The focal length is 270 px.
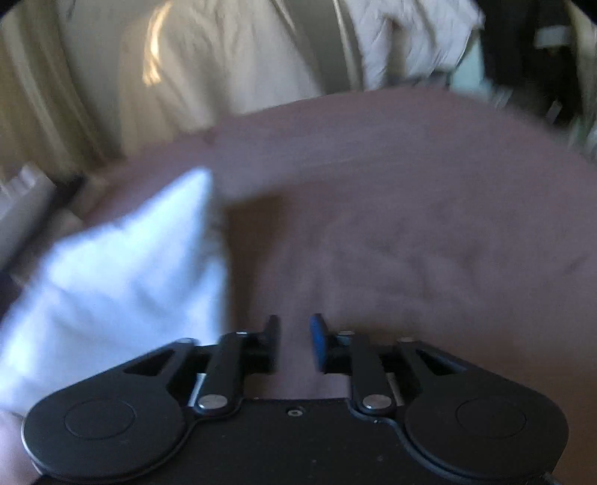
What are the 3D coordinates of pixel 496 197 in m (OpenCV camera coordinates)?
(0.171, -0.052, 0.182)

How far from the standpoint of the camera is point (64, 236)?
377mm

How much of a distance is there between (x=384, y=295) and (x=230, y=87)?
3.149 ft

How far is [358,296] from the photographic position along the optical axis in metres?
0.152

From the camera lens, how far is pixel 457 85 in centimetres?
78.7

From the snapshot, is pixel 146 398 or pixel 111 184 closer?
pixel 146 398

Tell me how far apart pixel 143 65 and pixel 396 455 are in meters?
1.194

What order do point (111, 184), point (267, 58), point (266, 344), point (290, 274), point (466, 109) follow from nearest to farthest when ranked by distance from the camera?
point (266, 344), point (290, 274), point (466, 109), point (111, 184), point (267, 58)

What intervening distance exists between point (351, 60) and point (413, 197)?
99.3cm

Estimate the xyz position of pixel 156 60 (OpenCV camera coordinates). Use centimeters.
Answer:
(-50.3, -73.6, 72.8)

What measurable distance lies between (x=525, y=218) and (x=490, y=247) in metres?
0.056

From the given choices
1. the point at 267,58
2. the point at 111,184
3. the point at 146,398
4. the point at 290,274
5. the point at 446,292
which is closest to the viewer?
the point at 146,398

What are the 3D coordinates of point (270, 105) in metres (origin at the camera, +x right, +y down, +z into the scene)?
(-0.079, -0.534, 0.849)

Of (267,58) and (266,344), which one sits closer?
(266,344)

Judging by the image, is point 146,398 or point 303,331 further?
point 303,331

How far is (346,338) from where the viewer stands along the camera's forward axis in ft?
0.313

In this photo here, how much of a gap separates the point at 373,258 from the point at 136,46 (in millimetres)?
1166

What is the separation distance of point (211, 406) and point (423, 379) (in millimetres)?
53

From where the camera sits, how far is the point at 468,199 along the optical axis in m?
0.188

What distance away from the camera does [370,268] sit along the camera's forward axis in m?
0.165

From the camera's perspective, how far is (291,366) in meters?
0.133

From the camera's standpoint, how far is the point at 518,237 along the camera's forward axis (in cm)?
14.6

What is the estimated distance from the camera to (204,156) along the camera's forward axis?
43.3cm
